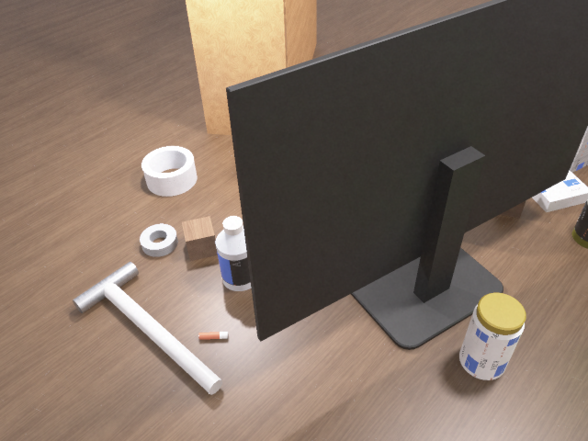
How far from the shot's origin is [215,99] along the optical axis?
1174mm

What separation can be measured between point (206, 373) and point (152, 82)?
2.953 ft

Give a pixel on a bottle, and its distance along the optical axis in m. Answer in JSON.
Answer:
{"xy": [233, 255], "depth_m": 0.846}

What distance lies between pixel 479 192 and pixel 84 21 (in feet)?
4.639

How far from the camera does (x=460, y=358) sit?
79.1 centimetres

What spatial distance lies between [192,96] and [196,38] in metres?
0.291

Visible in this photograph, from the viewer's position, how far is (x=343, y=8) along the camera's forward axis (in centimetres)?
171.6

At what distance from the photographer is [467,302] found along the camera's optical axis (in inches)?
34.07

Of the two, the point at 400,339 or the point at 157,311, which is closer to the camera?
the point at 400,339

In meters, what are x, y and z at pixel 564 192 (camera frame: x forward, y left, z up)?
(1.022, -0.509, 0.053)

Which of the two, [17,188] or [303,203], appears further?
[17,188]

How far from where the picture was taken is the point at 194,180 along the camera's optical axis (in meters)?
1.106

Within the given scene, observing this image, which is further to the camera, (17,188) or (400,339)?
(17,188)

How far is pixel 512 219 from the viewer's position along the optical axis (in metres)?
1.014

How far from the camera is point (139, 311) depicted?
0.850 metres

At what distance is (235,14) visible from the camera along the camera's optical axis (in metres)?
1.034

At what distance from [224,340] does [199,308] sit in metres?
0.077

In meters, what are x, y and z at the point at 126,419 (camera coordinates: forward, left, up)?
(0.750, 0.231, -0.275)
